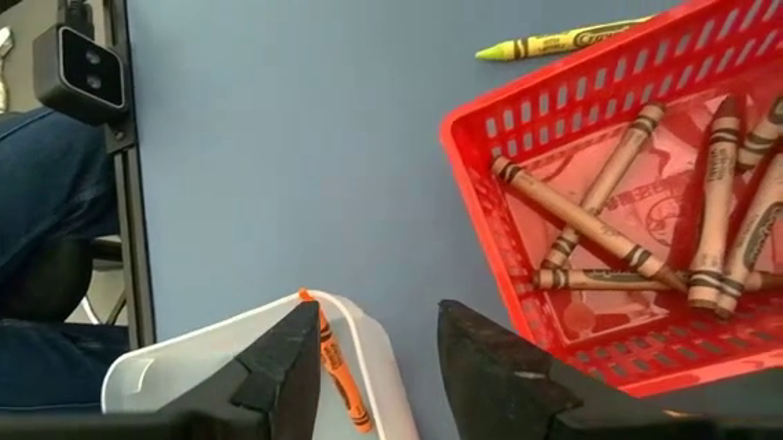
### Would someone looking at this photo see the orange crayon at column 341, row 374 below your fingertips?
Yes.

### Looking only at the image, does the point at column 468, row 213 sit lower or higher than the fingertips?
The point at column 468, row 213 is higher in the image.

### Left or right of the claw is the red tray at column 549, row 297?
Going by the photo, right.

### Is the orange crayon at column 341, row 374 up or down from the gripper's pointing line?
It's down in the gripper's frame.

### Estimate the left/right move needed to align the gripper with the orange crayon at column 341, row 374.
10 millimetres left or so.

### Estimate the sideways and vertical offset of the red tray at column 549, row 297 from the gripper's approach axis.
You'd move 82 millimetres right and 35 millimetres down.

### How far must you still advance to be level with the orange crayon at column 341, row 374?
Around 65 millimetres to go.

